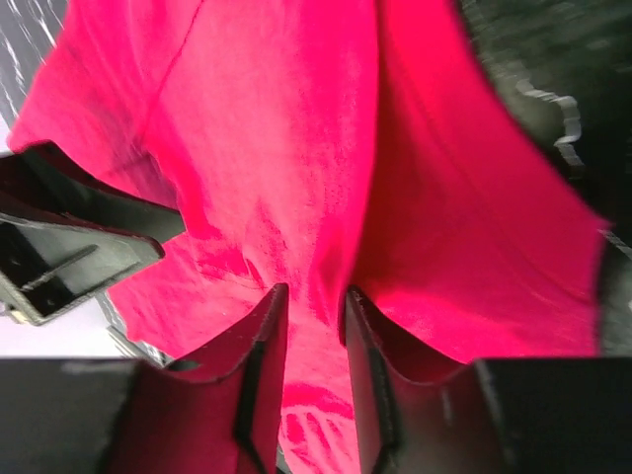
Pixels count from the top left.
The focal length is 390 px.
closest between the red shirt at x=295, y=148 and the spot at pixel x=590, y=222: spot at pixel x=590, y=222
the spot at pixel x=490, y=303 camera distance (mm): 131
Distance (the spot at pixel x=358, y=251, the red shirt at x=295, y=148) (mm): 51
